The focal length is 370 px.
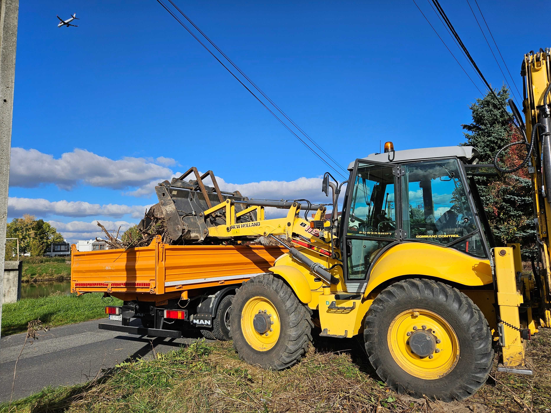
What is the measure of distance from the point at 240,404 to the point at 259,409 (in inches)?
10.4

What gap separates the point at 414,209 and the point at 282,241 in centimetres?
231

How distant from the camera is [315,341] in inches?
237

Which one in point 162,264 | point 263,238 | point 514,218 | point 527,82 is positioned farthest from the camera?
point 514,218

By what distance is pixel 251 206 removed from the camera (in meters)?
8.15

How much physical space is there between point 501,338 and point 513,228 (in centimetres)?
1081

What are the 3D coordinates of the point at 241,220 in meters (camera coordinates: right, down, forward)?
(-0.75, 0.31, 8.33)

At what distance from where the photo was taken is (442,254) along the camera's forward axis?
13.0 ft

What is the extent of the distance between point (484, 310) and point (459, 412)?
1258 mm

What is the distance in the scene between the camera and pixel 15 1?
10.2 ft

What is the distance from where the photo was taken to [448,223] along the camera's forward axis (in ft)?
13.7

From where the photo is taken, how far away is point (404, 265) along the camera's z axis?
3.99 meters

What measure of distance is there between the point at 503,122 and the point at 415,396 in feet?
46.8

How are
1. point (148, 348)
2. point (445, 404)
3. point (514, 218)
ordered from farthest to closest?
point (514, 218) → point (148, 348) → point (445, 404)

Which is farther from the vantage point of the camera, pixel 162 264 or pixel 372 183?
pixel 162 264

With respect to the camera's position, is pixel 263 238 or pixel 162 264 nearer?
pixel 162 264

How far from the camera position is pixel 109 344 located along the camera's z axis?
722cm

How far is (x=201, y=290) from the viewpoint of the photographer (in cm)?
660

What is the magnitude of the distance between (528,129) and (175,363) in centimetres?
542

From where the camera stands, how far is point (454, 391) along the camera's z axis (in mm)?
3472

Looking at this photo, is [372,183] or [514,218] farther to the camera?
[514,218]

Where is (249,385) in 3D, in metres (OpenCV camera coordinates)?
(-0.29, 2.04, 4.25)

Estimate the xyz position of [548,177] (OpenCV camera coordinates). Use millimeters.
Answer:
(2923, -309, 3977)
